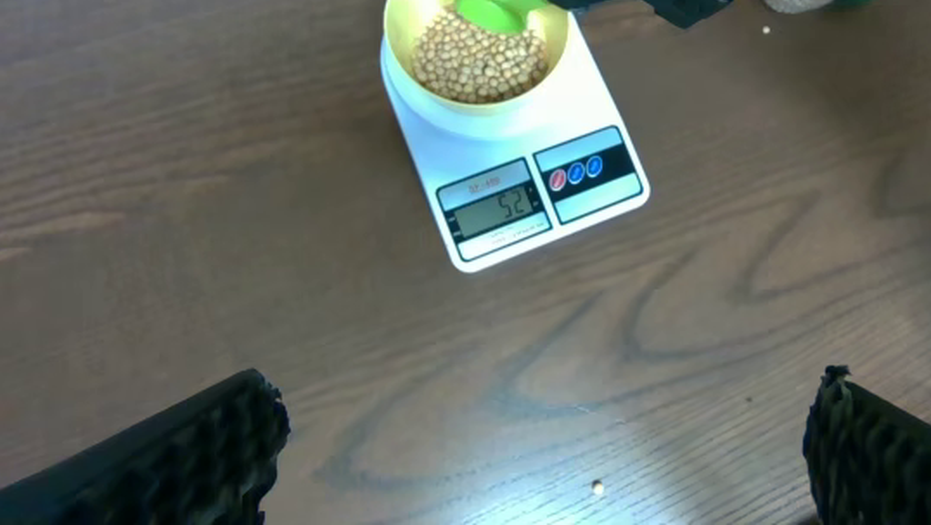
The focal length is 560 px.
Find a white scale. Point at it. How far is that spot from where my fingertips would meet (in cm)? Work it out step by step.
Where the fingertips would meet: at (545, 412), depth ~ 9.5 cm
White scale: at (530, 184), depth ~ 39.8 cm
Forward = object depth - fingertip depth = 39.8 - 9.5 = 30.3 cm
Right of the fingertips ~ -1.4 cm
Down from the fingertips ~ -5.4 cm
Distance = sqrt(forward**2 + right**2 + down**2) = sqrt(30.3**2 + (-1.4)**2 + (-5.4)**2) = 30.8 cm
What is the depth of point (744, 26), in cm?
47.3
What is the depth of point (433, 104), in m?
0.35
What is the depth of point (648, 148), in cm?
43.5
